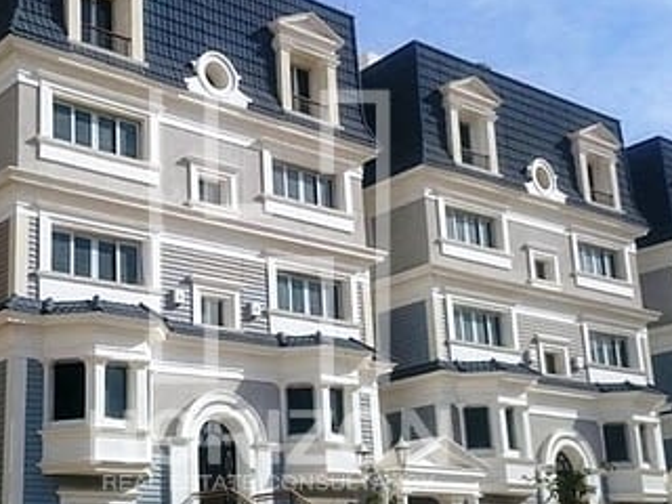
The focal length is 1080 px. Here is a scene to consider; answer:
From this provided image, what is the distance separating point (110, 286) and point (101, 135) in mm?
3784

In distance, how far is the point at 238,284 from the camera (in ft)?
89.9

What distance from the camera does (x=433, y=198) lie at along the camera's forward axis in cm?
3437

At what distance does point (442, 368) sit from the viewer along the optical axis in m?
32.5

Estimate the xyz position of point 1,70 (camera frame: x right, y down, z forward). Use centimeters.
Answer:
(-792, -430, 2523)

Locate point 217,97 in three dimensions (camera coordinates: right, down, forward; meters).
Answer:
(-3.12, -4.05, 28.36)

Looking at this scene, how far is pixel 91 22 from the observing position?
87.9 ft

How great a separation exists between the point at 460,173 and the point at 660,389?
45.1 ft

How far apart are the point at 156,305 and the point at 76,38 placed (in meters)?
6.70

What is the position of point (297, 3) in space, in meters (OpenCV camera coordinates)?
(-1.16, -7.32, 32.01)

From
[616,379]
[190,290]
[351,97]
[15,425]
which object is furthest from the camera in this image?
[616,379]

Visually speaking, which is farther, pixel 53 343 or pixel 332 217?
pixel 332 217

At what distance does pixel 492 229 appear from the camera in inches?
1433

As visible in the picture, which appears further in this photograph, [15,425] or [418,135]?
[418,135]

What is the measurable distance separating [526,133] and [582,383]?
895cm

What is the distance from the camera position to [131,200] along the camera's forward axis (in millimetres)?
25458

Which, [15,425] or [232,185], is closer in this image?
[15,425]

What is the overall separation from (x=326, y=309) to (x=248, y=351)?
3.48 meters

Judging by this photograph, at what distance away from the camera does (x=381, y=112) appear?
36.0 metres

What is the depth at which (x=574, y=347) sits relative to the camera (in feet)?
123

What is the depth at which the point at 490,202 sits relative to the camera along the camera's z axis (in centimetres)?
3612

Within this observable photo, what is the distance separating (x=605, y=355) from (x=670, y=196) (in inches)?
348

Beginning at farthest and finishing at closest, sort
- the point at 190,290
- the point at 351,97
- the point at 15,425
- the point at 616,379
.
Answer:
the point at 616,379 → the point at 351,97 → the point at 190,290 → the point at 15,425
